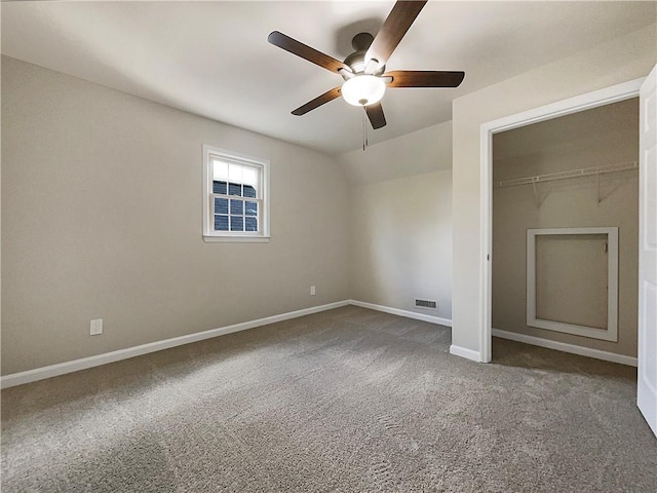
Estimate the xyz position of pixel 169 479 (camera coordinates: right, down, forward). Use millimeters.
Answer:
(-761, 1115, 1300)

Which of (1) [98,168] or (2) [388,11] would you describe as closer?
(2) [388,11]

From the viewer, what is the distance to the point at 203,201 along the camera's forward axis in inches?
127

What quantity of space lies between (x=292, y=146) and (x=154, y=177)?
6.37 feet

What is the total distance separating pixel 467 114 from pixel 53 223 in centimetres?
389

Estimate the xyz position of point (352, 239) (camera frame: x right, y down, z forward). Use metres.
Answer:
(0.45, -0.12, 5.00)

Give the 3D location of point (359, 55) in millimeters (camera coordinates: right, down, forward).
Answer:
(212, -1290, 1835)

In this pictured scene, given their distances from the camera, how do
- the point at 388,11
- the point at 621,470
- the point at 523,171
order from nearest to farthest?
the point at 621,470, the point at 388,11, the point at 523,171

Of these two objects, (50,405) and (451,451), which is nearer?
(451,451)

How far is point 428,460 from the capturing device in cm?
141

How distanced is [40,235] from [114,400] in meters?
1.50

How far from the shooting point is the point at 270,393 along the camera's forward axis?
2.04m

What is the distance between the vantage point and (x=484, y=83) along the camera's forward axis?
248 cm

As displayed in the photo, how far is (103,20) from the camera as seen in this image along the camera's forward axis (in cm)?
178

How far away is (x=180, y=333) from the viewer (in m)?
3.03

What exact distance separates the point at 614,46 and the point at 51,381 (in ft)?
16.4

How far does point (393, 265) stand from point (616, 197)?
103 inches

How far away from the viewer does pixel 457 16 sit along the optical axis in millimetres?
1737

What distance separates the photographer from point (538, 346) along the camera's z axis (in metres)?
2.98

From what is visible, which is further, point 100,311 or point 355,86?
point 100,311

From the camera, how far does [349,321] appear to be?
388 cm

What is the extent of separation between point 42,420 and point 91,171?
199cm

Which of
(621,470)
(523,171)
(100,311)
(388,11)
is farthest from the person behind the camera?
(523,171)
